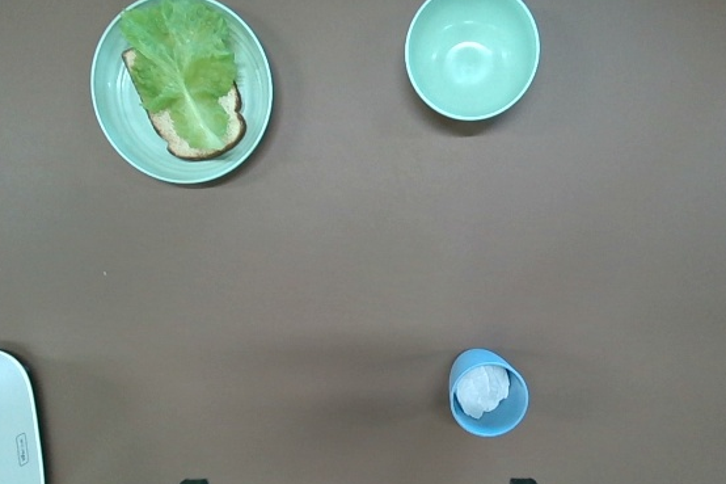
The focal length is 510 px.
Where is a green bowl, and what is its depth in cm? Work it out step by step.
Pixel: (472, 53)
Edges: (405, 50), (539, 50)
Size in pixels = 539 − 405 = 134 px
True size ≈ 13.6 cm
Distance = focal length × true size ÷ size in pixels = 510 × 13.6 ÷ 134 = 51.8 cm
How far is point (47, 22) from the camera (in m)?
0.567
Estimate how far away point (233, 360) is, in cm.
61.9
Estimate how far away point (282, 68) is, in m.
0.568
